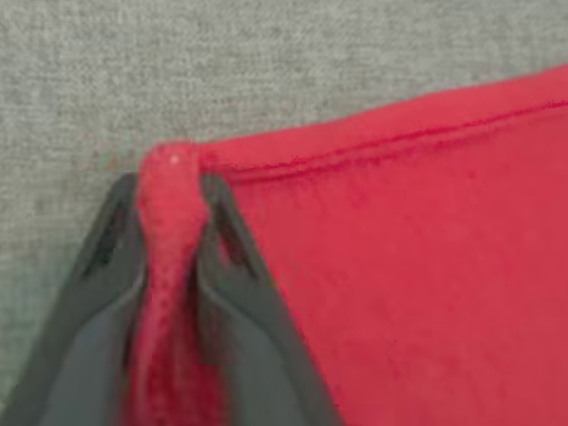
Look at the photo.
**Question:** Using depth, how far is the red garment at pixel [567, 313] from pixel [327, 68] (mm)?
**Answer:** approx 60 millimeters

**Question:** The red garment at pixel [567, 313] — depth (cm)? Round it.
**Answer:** The red garment at pixel [567, 313] sits about 12 centimeters away.

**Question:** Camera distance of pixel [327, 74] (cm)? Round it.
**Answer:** The depth is 11 centimeters.

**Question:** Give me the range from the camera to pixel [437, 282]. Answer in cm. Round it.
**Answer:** That's 11 centimeters.

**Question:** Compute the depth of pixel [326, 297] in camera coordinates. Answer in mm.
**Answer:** About 102 millimeters.

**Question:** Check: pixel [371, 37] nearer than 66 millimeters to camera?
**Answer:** nope

